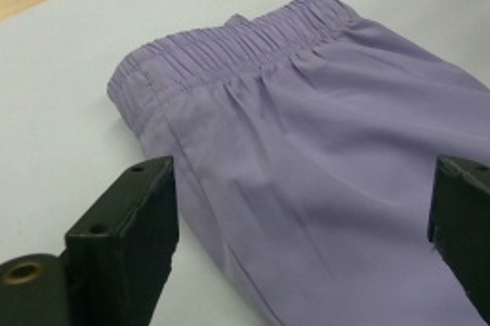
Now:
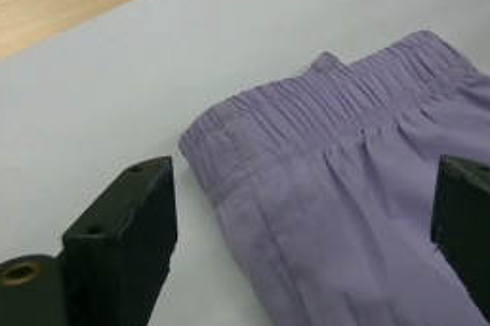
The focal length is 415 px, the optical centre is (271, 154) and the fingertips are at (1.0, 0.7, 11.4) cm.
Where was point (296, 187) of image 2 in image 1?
[199, 107]
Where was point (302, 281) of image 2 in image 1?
[204, 179]
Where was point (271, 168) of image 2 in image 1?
[178, 95]
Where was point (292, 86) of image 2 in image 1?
[199, 35]
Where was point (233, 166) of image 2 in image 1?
[148, 98]
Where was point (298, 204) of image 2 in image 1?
[200, 121]
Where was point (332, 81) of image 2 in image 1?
[236, 31]
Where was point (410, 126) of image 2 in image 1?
[302, 62]
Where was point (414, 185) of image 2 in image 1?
[300, 101]
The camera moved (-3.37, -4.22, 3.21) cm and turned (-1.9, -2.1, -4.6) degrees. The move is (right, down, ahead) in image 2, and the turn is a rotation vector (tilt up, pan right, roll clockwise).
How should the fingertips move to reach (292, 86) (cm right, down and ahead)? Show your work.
Match in image 1: (199, 35)
Lens distortion: small
With the camera's turn undone = (199, 35) rotated by (1.9, 2.1, 4.6) degrees = (224, 16)
Disparity in y = 16 - 86 = -70 px
Pixels from centre = 16 - 154 = -138 px
Depth = (focal length * move down - pixels from centre * move ahead) / disparity = (415 * (-4.22) - (-138) * 3.21) / (-70) = (-1751.3 - (-442.98)) / (-70) = -1308.32 / (-70) = 18.7 cm
Right of the camera = (x - centre x) * depth / focal length = (292 - 271) * 18.7 / 415 = 0.9 cm
Down from the camera = (y - centre y) * depth / focal length = (86 - 154) * 18.7 / 415 = -3.1 cm
Offset = (right, down, depth) - fingertips = (0.9, -3.1, 18.7) - (1.0, 0.7, 11.4) = (-0.1, -3.8, 7.3) cm
Is that point where the fingertips would close? no
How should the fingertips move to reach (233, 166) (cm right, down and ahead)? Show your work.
Match in image 1: (148, 98)
Lens distortion: small
With the camera's turn undone = (148, 98) rotated by (1.9, 2.1, 4.6) degrees = (169, 76)
Disparity in y = 76 - 166 = -90 px
Pixels from centre = 76 - 154 = -78 px
Depth = (focal length * move down - pixels from centre * move ahead) / disparity = (415 * (-4.22) - (-78) * 3.21) / (-90) = (-1751.3 - (-250.38)) / (-90) = -1500.92 / (-90) = 16.7 cm
Right of the camera = (x - centre x) * depth / focal length = (233 - 271) * 16.7 / 415 = -1.5 cm
Down from the camera = (y - centre y) * depth / focal length = (166 - 154) * 16.7 / 415 = 0.5 cm
Offset = (right, down, depth) - fingertips = (-1.5, 0.5, 16.7) - (1.0, 0.7, 11.4) = (-2.5, -0.2, 5.3) cm
Is that point where the fingertips would close? no
